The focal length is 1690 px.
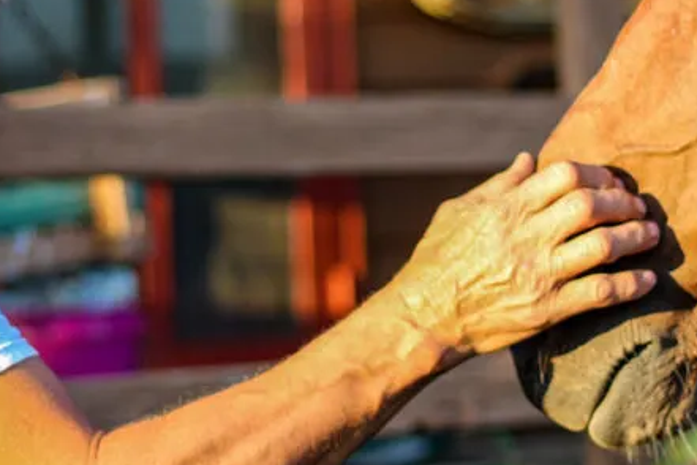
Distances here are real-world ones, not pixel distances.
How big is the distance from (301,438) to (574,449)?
3.85 metres

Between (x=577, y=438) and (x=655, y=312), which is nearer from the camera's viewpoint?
(x=655, y=312)

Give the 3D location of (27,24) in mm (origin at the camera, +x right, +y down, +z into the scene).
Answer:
(-1106, -717, 5914)

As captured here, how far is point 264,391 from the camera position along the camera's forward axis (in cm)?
149

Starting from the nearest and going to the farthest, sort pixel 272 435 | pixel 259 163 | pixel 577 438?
pixel 272 435 < pixel 259 163 < pixel 577 438

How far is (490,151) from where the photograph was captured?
3.15m

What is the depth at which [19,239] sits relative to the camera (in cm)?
474

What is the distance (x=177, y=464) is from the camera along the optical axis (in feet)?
4.79

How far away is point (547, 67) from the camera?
6.48 meters

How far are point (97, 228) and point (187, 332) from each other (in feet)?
3.08

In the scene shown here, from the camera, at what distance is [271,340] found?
6.20 meters

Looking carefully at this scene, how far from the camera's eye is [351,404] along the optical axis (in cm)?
149

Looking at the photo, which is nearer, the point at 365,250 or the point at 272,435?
the point at 272,435

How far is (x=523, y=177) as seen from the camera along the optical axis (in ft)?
5.24

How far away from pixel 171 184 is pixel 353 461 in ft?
5.09

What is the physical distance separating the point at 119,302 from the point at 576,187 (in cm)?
382

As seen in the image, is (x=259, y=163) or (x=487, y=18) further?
(x=487, y=18)

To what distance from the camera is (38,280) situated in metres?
4.85

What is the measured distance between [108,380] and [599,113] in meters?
1.36

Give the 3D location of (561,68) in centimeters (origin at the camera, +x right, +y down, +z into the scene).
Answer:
(41, -31, 323)

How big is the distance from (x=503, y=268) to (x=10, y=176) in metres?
1.52

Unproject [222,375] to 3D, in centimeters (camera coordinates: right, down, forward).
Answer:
(-21, 24, 279)

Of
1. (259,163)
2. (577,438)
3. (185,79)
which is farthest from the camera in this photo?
(185,79)
